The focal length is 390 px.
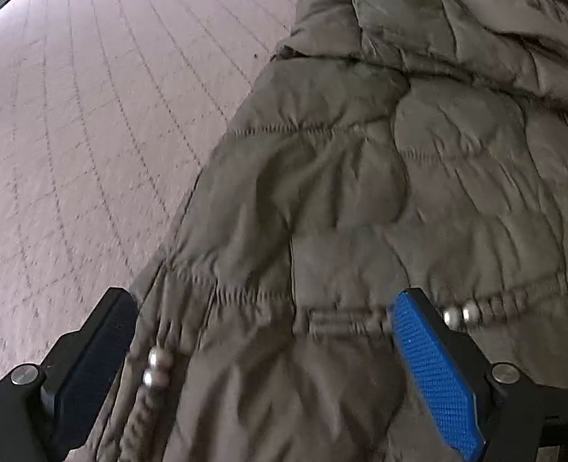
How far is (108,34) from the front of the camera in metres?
0.349

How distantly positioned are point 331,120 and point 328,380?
0.144 m

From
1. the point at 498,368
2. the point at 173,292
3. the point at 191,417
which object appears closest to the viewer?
the point at 498,368

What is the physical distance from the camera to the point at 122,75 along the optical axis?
30.7 centimetres

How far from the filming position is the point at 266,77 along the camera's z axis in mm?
240

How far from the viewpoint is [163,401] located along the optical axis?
147mm

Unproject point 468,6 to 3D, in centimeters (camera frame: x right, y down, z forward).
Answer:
(13.9, -16.0, 23.1)

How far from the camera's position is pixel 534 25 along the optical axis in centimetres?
20.6

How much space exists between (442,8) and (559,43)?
9.3cm

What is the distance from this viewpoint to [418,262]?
0.174m

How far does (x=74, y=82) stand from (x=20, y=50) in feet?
0.510

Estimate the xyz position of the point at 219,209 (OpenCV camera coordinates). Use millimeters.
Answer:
(-31, -10, 189)

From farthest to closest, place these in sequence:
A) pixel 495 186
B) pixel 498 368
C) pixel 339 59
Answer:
pixel 339 59 → pixel 495 186 → pixel 498 368

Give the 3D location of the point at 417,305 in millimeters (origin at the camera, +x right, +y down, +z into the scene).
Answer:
(37, 21, 103)

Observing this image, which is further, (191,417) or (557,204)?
(557,204)

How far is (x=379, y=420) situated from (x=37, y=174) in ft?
0.904

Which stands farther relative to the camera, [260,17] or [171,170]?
[260,17]

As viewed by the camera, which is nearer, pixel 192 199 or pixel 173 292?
pixel 173 292

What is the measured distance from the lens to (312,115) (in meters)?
0.222

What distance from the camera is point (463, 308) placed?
0.542 ft

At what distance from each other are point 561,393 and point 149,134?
0.911 feet

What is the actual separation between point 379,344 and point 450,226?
6.8 cm

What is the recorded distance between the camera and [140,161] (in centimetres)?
25.2
